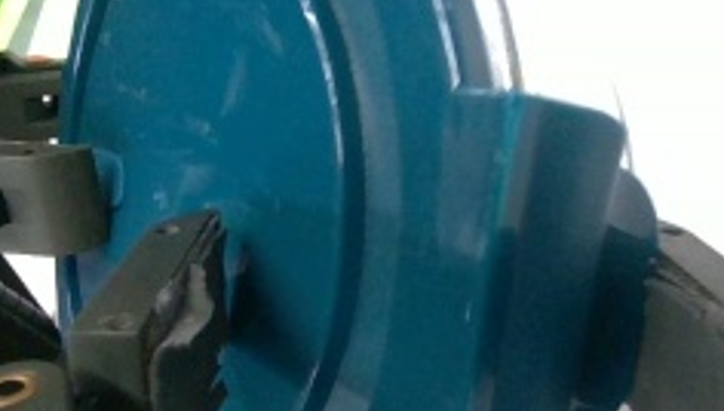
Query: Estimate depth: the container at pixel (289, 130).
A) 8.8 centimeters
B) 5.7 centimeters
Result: A) 8.8 centimeters
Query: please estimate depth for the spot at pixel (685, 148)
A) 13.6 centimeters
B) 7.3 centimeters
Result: A) 13.6 centimeters
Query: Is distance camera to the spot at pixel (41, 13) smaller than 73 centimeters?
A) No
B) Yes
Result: B) Yes
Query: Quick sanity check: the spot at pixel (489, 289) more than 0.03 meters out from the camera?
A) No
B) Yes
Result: B) Yes
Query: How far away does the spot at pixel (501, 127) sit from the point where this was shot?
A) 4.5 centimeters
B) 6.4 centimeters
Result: B) 6.4 centimeters
